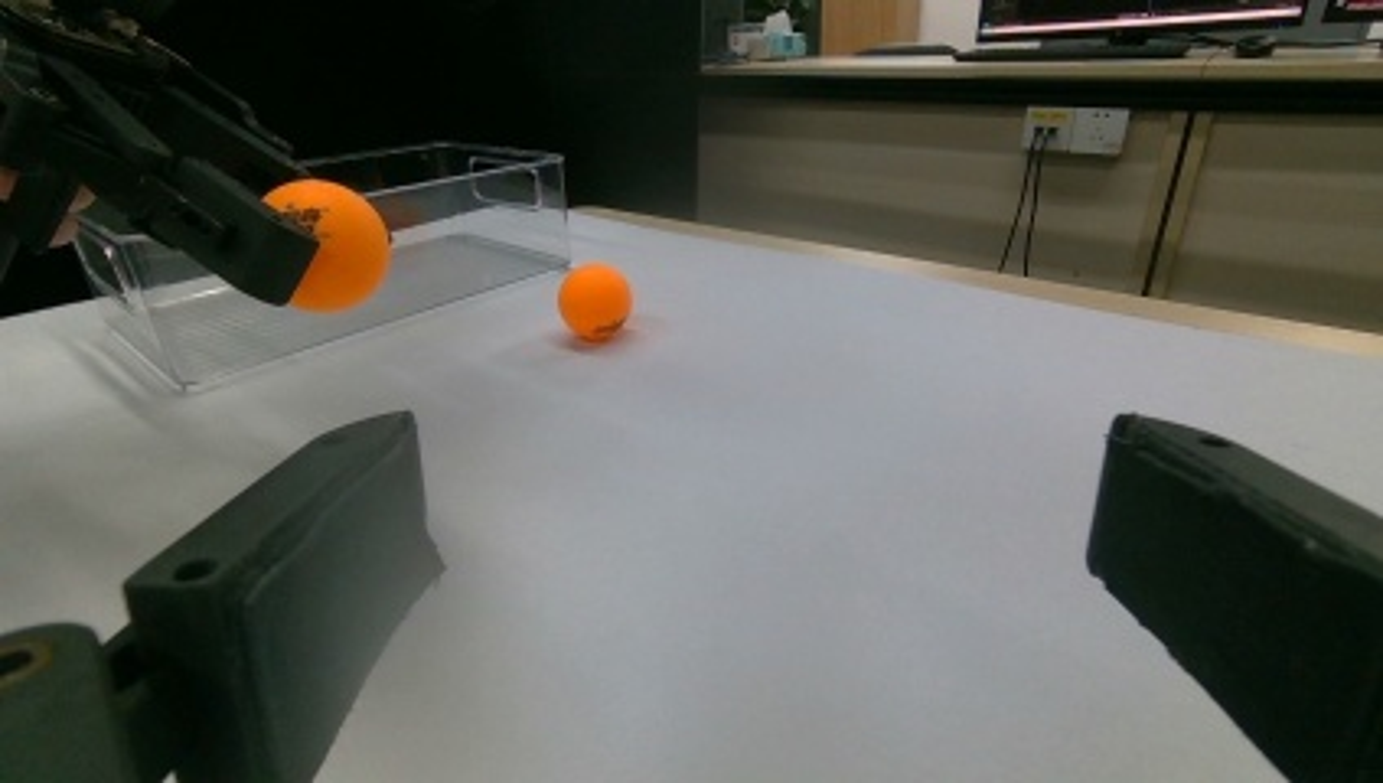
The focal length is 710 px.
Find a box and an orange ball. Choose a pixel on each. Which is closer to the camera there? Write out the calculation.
Box: pixel (468, 200), depth ≈ 42.2 cm
Orange ball: pixel (347, 269), depth ≈ 20.5 cm
Depths: 20.5 < 42.2
Closer: orange ball
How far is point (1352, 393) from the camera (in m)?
0.30
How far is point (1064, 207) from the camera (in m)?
1.34
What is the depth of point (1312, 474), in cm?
24.8
